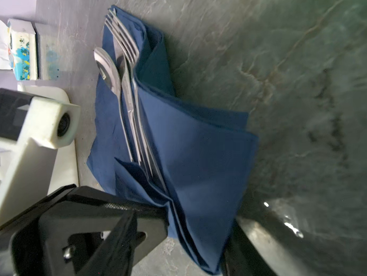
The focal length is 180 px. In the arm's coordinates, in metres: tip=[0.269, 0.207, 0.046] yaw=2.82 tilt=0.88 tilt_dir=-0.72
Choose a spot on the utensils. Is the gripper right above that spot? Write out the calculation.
Utensils: pixel (127, 91)
Where the gripper would land: (210, 194)
Offset right in the image ≈ -0.093 m
Offset up in the image ≈ 0.060 m
Image right, in the arm's axes = (cos(yaw), sin(yaw)) = (cos(2.82), sin(2.82)) = (-0.949, 0.316)
Image up, in the arm's axes = (-sin(yaw), cos(yaw)) = (-0.316, -0.949)
Move = offset right × image right + offset up × image up = -0.093 × (-0.949, 0.316) + 0.060 × (-0.316, -0.949) = (0.069, -0.086) m
Goal = tip + move = (0.269, 0.207) + (0.069, -0.086) = (0.338, 0.121) m
Distance to move = √(0.069² + (-0.086)²) = 0.110 m
Lined up (within 0.02 m)? 0.110 ≥ 0.02, so no
